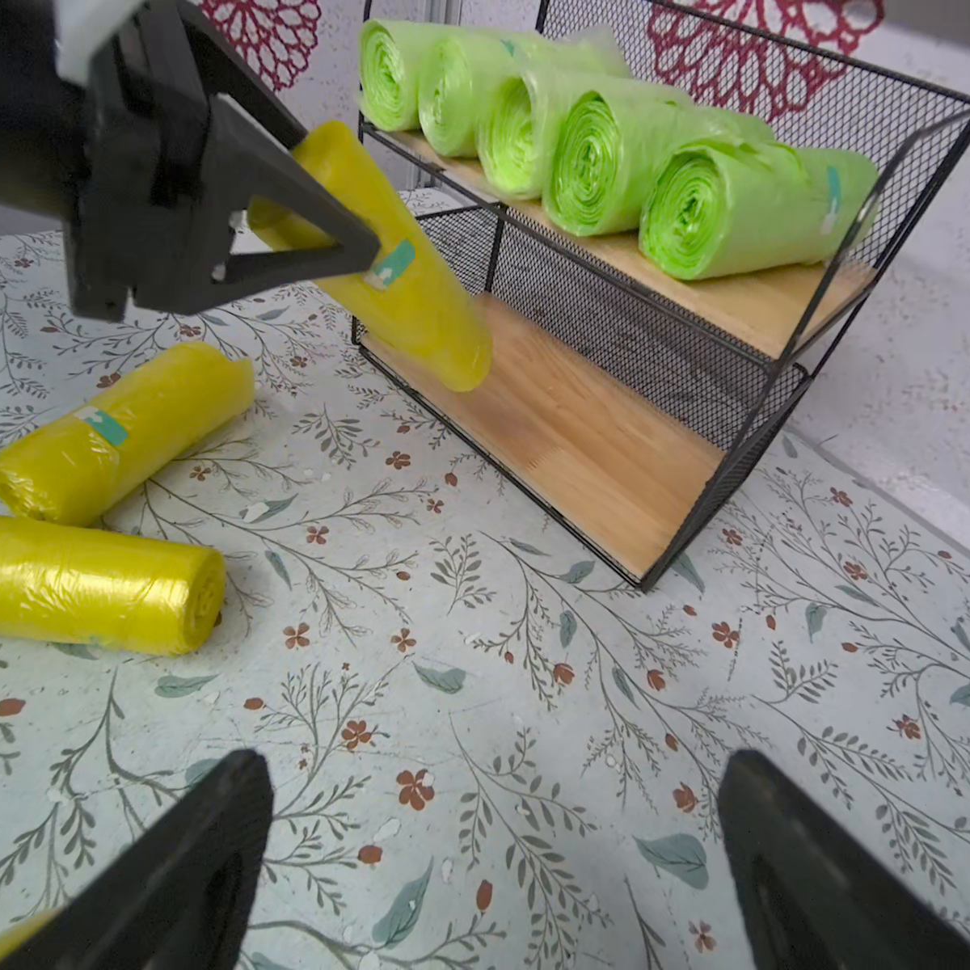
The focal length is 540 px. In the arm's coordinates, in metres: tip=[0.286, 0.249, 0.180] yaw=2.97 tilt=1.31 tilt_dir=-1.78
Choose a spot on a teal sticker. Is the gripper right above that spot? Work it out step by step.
Teal sticker: at (92, 415)
Going straight down, the gripper lands at: (423, 966)
Offset right in the image ≈ -0.204 m
Offset up in the image ≈ 0.196 m
Image right, in the arm's axes = (cos(yaw), sin(yaw)) = (cos(2.97), sin(2.97)) = (-0.985, 0.171)
Image up, in the arm's axes = (-sin(yaw), cos(yaw)) = (-0.171, -0.985)
Move = offset right × image right + offset up × image up = -0.204 × (-0.985, 0.171) + 0.196 × (-0.171, -0.985) = (0.167, -0.228) m
Target = tip + move = (0.286, 0.249) + (0.167, -0.228) = (0.453, 0.021) m
Length of the move = √(0.167² + (-0.228)²) = 0.283 m
Lined up (within 0.02 m)? 0.283 ≥ 0.02, so no
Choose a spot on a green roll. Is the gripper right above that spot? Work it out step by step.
Green roll: at (750, 207)
Going straight down, the gripper lands at: (423, 966)
Offset right in the image ≈ 0.100 m
Offset up in the image ≈ 0.208 m
Image right, in the arm's axes = (cos(yaw), sin(yaw)) = (cos(2.97), sin(2.97)) = (-0.985, 0.171)
Image up, in the arm's axes = (-sin(yaw), cos(yaw)) = (-0.171, -0.985)
Move = offset right × image right + offset up × image up = 0.100 × (-0.985, 0.171) + 0.208 × (-0.171, -0.985) = (-0.134, -0.188) m
Target = tip + move = (0.286, 0.249) + (-0.134, -0.188) = (0.152, 0.061) m
Length of the move = √((-0.134)² + (-0.188)²) = 0.231 m
Lined up (within 0.02 m)? 0.231 ≥ 0.02, so no
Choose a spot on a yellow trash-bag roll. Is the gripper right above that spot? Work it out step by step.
Yellow trash-bag roll: at (65, 473)
Going straight down, the gripper lands at: (423, 966)
Offset right in the image ≈ -0.202 m
Offset up in the image ≈ 0.163 m
Image right, in the arm's axes = (cos(yaw), sin(yaw)) = (cos(2.97), sin(2.97)) = (-0.985, 0.171)
Image up, in the arm's axes = (-sin(yaw), cos(yaw)) = (-0.171, -0.985)
Move = offset right × image right + offset up × image up = -0.202 × (-0.985, 0.171) + 0.163 × (-0.171, -0.985) = (0.171, -0.195) m
Target = tip + move = (0.286, 0.249) + (0.171, -0.195) = (0.457, 0.054) m
Length of the move = √(0.171² + (-0.195)²) = 0.259 m
Lined up (within 0.02 m)? 0.259 ≥ 0.02, so no
